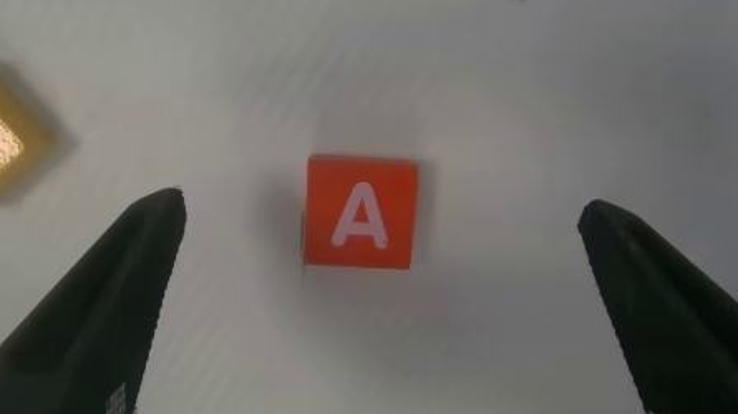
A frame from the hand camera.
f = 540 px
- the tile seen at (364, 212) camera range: 14.4 centimetres
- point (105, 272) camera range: 9.3 centimetres
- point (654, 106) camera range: 16.1 centimetres
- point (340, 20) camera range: 14.9 centimetres
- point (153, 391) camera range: 16.2 centimetres
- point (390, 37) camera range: 15.1 centimetres
